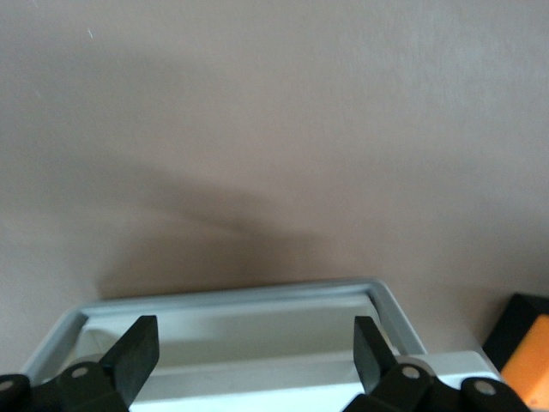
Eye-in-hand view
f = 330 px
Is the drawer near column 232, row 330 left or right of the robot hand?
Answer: left
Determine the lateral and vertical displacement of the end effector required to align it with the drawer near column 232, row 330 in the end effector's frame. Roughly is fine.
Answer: left by 0.03 m, down by 0.06 m
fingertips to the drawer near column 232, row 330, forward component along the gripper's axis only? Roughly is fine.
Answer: 0.13 m
